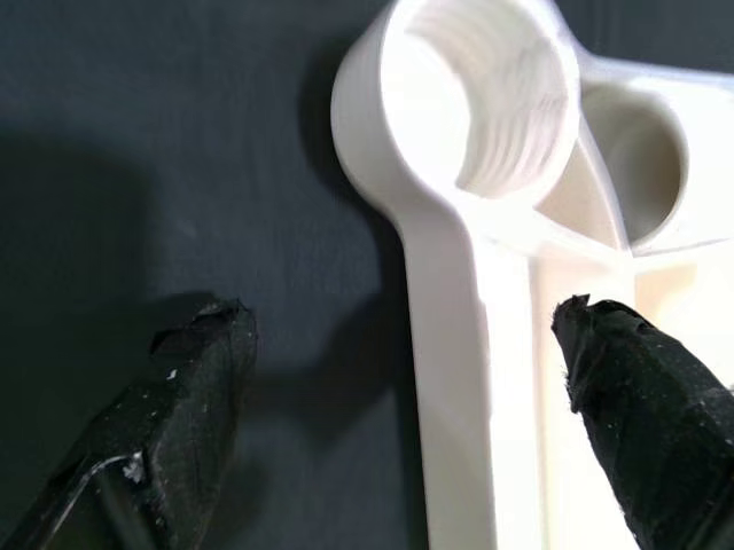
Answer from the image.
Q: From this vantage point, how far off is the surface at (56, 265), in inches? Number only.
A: 4.2
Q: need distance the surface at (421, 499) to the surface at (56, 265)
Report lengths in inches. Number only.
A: 5.4
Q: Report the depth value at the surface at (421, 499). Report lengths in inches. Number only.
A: 6.5
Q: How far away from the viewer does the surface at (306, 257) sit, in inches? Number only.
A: 5.4
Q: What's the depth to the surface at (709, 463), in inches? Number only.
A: 2.4
